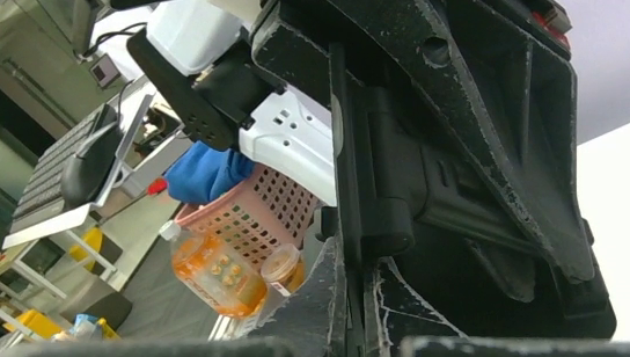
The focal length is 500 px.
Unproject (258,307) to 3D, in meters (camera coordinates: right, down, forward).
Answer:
(-0.093, 0.219, 0.855)

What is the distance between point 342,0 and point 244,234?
75.6cm

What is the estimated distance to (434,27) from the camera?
0.460 ft

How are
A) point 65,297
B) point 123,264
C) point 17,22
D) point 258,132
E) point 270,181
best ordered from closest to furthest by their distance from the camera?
1. point 258,132
2. point 270,181
3. point 65,297
4. point 123,264
5. point 17,22

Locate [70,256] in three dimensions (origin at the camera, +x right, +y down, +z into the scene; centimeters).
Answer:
(-206.9, 67.1, 445.0)

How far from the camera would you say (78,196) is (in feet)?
1.76

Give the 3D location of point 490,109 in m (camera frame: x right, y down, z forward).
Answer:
(0.057, -0.022, 0.157)

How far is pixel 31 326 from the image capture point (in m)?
3.40

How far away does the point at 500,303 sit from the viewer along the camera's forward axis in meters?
0.16

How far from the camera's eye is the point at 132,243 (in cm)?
450.4

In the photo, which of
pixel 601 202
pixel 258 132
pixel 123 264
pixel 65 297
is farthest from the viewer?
pixel 123 264

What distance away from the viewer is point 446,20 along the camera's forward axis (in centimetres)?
14.9

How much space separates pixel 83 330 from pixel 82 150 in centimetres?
286.3

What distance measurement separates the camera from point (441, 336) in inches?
2.93

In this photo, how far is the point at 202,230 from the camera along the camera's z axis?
2.806 ft

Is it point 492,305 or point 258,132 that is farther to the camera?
point 258,132

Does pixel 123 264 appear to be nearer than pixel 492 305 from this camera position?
No

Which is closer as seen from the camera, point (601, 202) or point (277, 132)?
point (277, 132)

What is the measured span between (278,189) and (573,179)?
764mm

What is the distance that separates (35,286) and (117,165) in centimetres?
435.6

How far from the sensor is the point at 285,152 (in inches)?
17.84

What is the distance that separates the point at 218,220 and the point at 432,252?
724mm

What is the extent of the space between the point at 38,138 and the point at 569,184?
5.64 metres
